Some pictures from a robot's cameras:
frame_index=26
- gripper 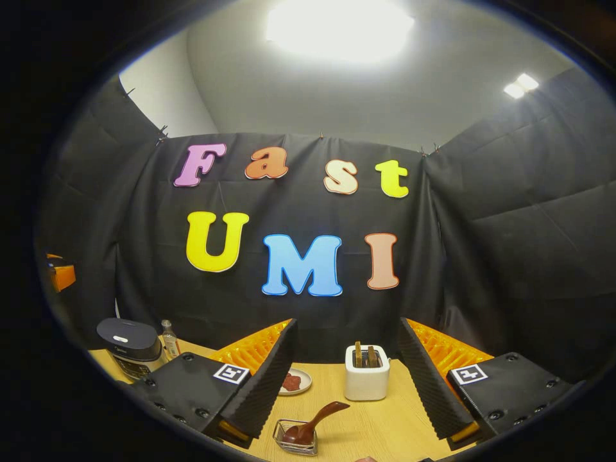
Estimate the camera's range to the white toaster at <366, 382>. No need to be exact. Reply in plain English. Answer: The z-distance from the camera to the white toaster at <366, 382> is 37cm.
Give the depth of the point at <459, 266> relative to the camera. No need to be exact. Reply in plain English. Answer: The distance from the camera to the point at <459, 266> comes out to 75cm.
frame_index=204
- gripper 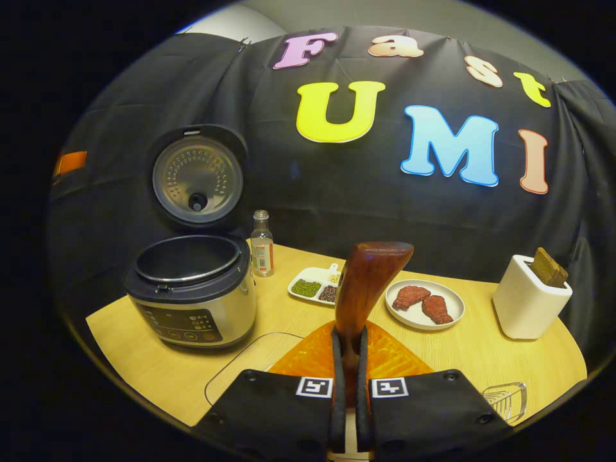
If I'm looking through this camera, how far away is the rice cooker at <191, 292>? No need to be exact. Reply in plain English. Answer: The distance from the camera to the rice cooker at <191, 292> is 23cm.
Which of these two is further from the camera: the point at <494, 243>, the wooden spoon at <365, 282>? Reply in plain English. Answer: Of the pair the point at <494, 243> and the wooden spoon at <365, 282>, the one farther out is the point at <494, 243>.
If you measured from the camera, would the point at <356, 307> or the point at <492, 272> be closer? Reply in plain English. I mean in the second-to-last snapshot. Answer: Of the point at <356, 307> and the point at <492, 272>, the camera is closer to the point at <492, 272>.
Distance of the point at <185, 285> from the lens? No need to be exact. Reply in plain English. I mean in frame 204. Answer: The distance from the camera to the point at <185, 285> comes out to 23cm.
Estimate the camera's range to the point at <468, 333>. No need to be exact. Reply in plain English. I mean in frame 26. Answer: From where the picture was taken, the point at <468, 333> is about 56cm away.
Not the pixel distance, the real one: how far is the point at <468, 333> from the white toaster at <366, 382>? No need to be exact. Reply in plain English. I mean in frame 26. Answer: The distance separating the point at <468, 333> and the white toaster at <366, 382> is roughly 57cm.
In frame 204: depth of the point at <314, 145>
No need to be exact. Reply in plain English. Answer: The distance between the lens and the point at <314, 145> is 69cm.
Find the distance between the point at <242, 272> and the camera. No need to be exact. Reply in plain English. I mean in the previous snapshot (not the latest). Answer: Looking through the camera, the point at <242, 272> is about 90cm away.
